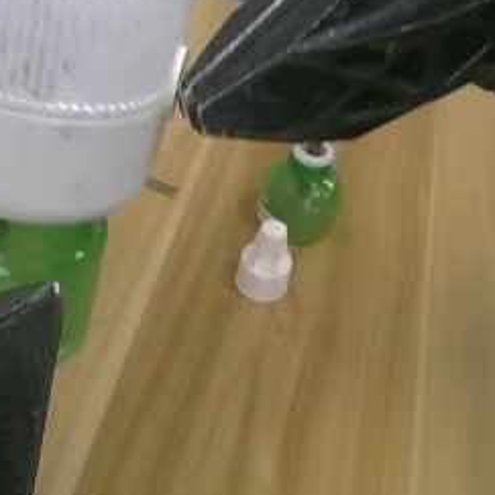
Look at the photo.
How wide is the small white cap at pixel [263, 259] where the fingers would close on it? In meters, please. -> ~0.027 meters
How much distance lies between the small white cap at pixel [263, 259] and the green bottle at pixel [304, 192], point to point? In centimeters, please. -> ~4.6 centimeters
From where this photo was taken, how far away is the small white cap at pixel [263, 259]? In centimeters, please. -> ~40.7 centimeters
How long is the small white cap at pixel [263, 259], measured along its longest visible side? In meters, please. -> ~0.042 meters
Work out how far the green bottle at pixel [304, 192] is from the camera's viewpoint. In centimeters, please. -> ~42.8 centimeters
